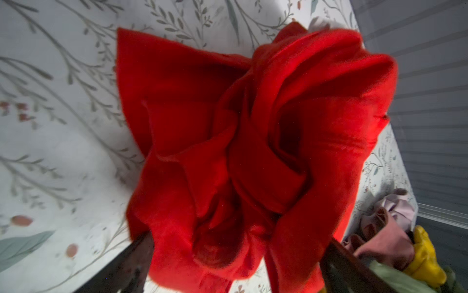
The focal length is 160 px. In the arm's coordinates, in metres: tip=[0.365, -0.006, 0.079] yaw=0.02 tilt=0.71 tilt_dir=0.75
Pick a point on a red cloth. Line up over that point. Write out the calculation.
Red cloth: pixel (256, 134)
Spot straight below the gripper: (221, 231)
Gap right in the picture: about 0.011 m
Gap up in the picture: about 0.057 m
Picture right, in the arm's axes = (cos(yaw), sin(yaw)) = (cos(0.02), sin(0.02)) = (1.000, 0.020)
Picture up, in the arm's axes = (-sin(yaw), cos(yaw)) = (-0.020, 1.000)
Move = gap right * picture right + gap up * picture up = 0.011 * (1.000, 0.020) + 0.057 * (-0.020, 1.000) = (0.010, 0.057) m
Target = tip + move = (0.365, -0.006) + (0.010, 0.057) = (0.375, 0.051) m
Distance to move = sqrt(0.010^2 + 0.057^2) = 0.058 m
Lined up to begin with (within 0.02 m)? 0.058 >= 0.02, so no
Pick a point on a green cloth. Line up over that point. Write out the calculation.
Green cloth: pixel (403, 284)
Spot straight below the gripper: (221, 231)
Gap right in the picture: about 0.300 m
Gap up in the picture: about -0.148 m
Picture right, in the arm's axes = (cos(yaw), sin(yaw)) = (cos(0.02), sin(0.02)) = (1.000, 0.020)
Picture up, in the arm's axes = (-sin(yaw), cos(yaw)) = (-0.020, 1.000)
Move = gap right * picture right + gap up * picture up = 0.300 * (1.000, 0.020) + (-0.148) * (-0.020, 1.000) = (0.303, -0.142) m
Target = tip + move = (0.365, -0.006) + (0.303, -0.142) = (0.668, -0.148) m
Distance to move = sqrt(0.303^2 + (-0.142)^2) = 0.335 m
Lined up to begin with (within 0.02 m)? 0.335 >= 0.02, so no
